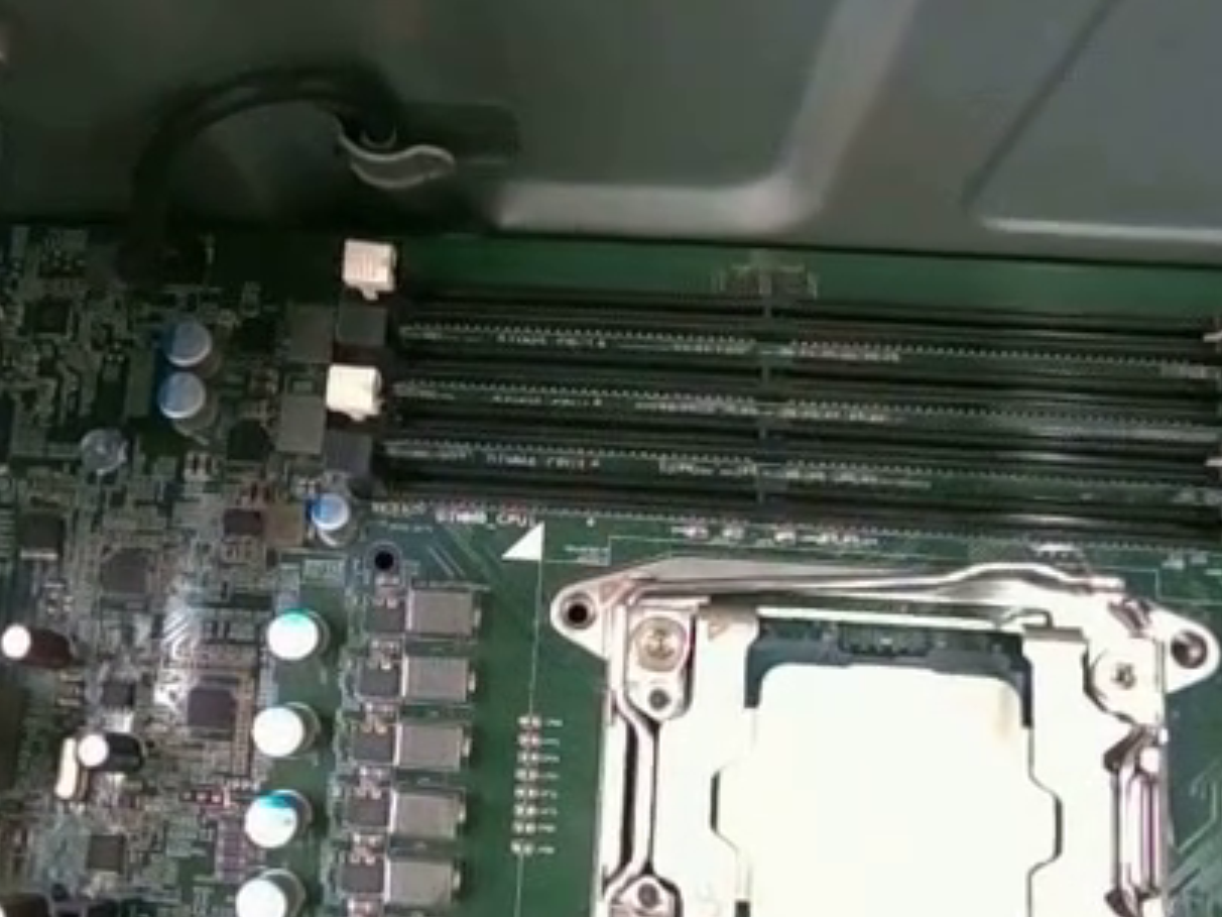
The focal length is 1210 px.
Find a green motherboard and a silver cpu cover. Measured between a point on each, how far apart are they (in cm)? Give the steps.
Green motherboard: at (110, 525), depth: about 20.2 cm
Silver cpu cover: at (884, 779), depth: about 17.8 cm
Gap in the image plane: about 12.8 cm
Depth gap = 20.2 - 17.8 = 2.4 cm
Distance = sqrt(gap in the image plane^2 + depth gap^2) = sqrt(12.8^2 + 2.4^2) = 13.0 cm
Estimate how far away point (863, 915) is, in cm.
17.5
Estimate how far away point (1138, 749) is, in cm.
17.8
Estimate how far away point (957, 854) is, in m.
0.175
